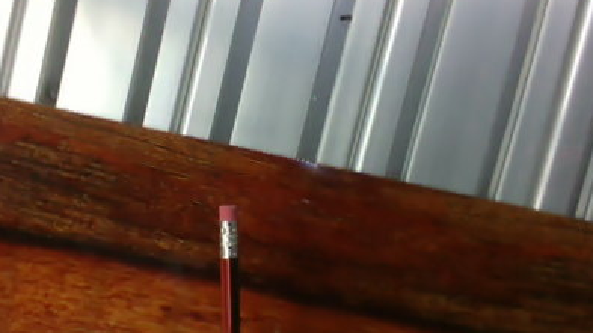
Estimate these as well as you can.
Point (516, 172) is at a depth of three hundred six millimetres.
The range from the camera to point (91, 5) is two hundred ninety-six millimetres.
The camera sees point (242, 208) at a depth of two hundred ninety-nine millimetres.
Point (95, 136) appears at a camera distance of two hundred ninety-five millimetres.
Measured in 3D, the distance from point (95, 136) to point (56, 133) is seventeen millimetres.
From the viewpoint of this photo, point (124, 136) is two hundred ninety-five millimetres away.
Going straight from point (242, 208) to point (592, 68) covers one hundred sixty-two millimetres.
In camera coordinates, point (56, 133) has a depth of two hundred ninety-four millimetres.
